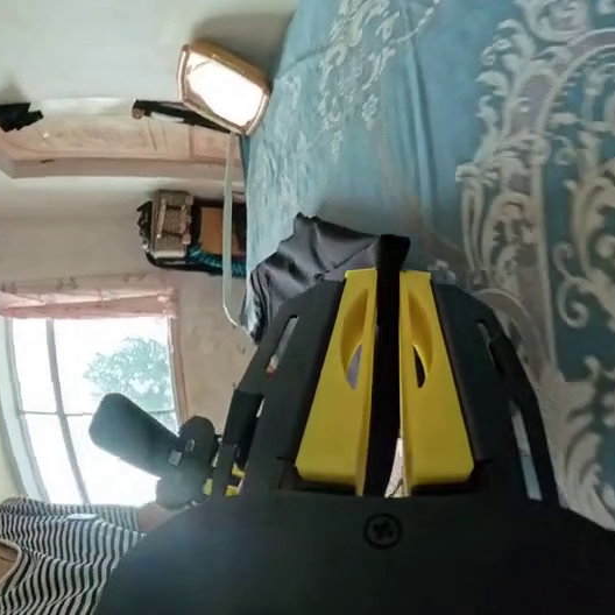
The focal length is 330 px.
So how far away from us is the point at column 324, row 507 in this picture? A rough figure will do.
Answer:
5 cm.
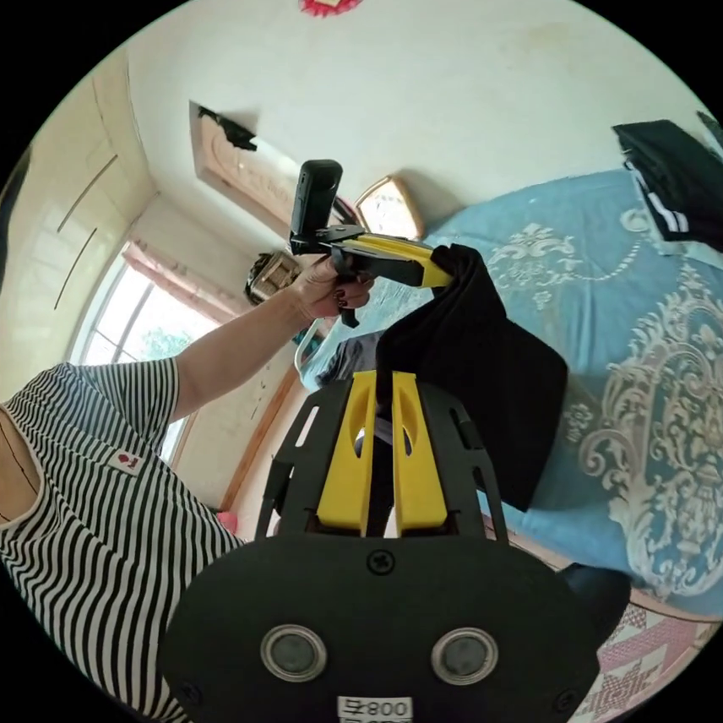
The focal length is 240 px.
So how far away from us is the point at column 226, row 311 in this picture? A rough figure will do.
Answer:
347 cm.
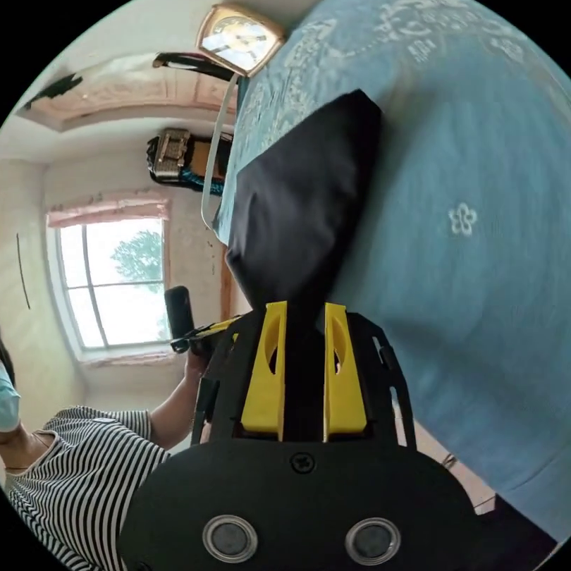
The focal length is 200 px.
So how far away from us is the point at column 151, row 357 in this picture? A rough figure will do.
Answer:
352 cm.
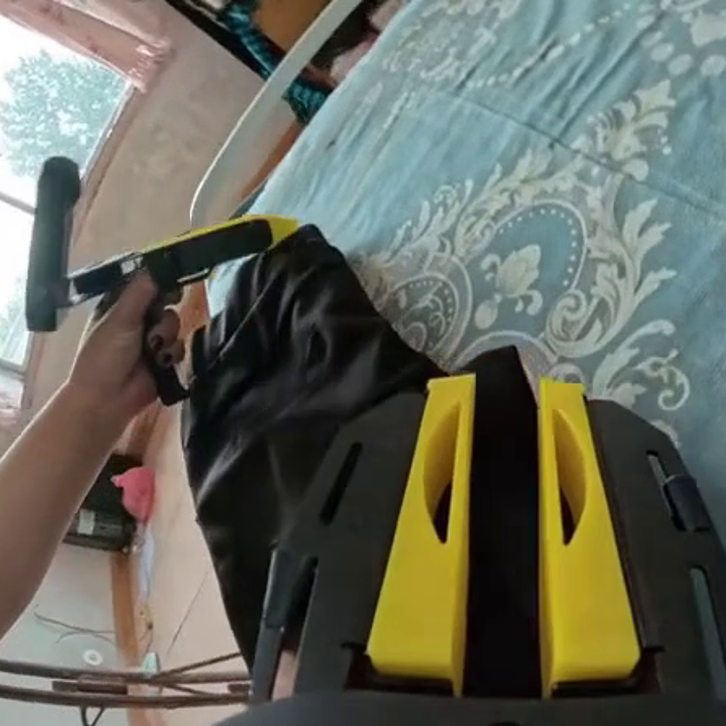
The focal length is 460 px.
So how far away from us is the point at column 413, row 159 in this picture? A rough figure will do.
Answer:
53 cm.
